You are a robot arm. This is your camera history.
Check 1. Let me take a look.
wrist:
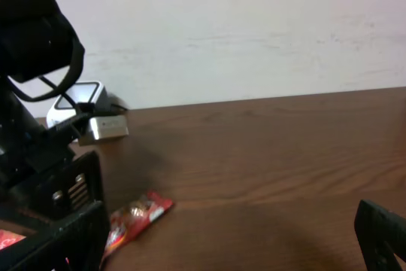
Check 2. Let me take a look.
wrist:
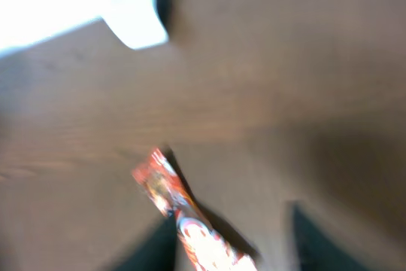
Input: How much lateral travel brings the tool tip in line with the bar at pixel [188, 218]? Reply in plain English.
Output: Measured left/right from the fingertips, the bar at pixel [188, 218] sits 1.9 inches to the left.
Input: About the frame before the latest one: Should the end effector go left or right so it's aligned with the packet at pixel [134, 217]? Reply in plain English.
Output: Aligning the TCP with the packet at pixel [134, 217] requires a shift to the left.
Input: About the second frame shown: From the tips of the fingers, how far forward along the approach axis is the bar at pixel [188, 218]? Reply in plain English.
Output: The along-axis distance from the fingertips to the bar at pixel [188, 218] works out to 5.4 inches.
